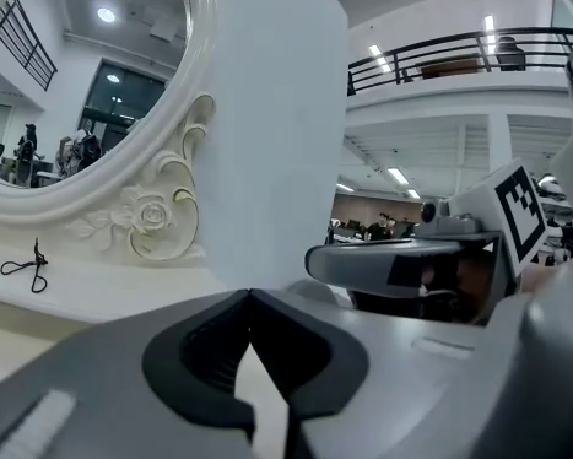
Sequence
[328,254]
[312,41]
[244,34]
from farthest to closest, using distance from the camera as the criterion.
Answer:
[312,41] → [244,34] → [328,254]

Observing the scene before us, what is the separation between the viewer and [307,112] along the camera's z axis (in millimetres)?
497

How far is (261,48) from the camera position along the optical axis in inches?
13.16

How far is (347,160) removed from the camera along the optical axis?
4380 millimetres

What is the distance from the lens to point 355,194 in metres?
5.577

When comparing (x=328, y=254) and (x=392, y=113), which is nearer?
(x=328, y=254)

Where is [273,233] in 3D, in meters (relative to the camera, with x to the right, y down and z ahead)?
(-0.036, 0.012, 0.507)

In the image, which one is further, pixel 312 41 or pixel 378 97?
pixel 378 97

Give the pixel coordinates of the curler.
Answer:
(23,266)

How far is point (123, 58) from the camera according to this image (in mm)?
2189

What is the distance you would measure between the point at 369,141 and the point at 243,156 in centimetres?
418.0

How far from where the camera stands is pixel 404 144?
3.373m

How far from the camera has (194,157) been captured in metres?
0.310

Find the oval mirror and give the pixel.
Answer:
(71, 73)

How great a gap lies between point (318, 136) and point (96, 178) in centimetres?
58.7

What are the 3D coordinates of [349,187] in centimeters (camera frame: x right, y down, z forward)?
(191.2, -123.5, 547.0)

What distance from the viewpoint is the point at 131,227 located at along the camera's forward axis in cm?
22.6

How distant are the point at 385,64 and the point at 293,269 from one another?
352.1cm

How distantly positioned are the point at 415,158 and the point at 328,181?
15.155 ft
